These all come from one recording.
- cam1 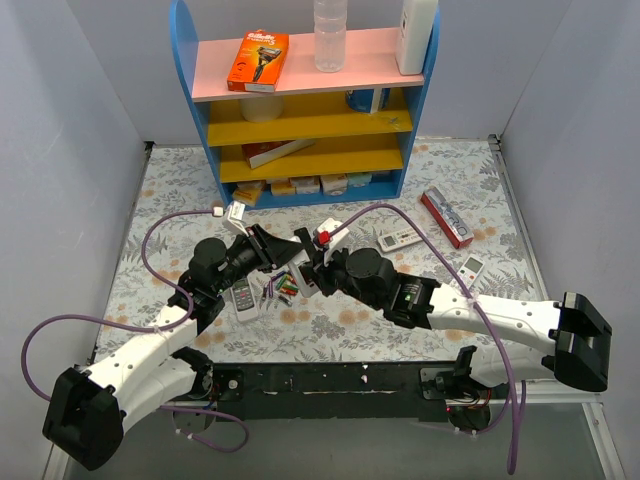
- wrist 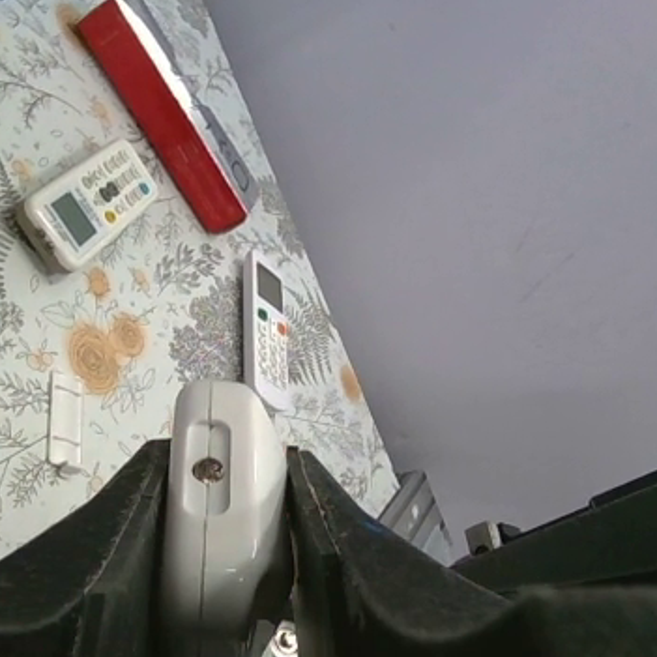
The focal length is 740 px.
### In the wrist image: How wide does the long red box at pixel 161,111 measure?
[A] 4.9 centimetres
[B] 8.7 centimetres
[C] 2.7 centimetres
[A]

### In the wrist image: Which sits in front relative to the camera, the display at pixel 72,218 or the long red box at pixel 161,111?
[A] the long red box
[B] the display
[B]

